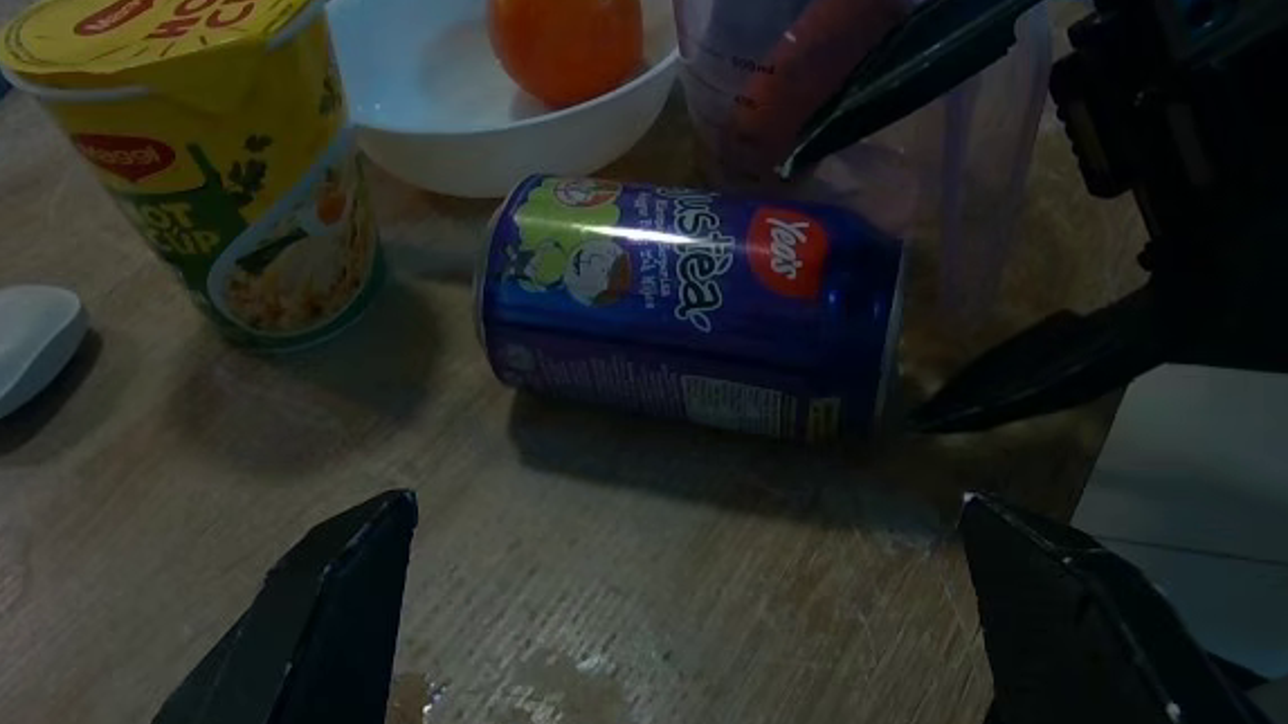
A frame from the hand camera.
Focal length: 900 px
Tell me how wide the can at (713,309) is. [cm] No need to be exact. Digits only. 6
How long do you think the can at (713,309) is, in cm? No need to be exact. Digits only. 12
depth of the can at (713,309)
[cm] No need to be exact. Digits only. 24
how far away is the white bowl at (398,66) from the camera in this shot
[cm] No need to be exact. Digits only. 39
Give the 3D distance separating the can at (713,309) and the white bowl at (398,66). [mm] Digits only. 235
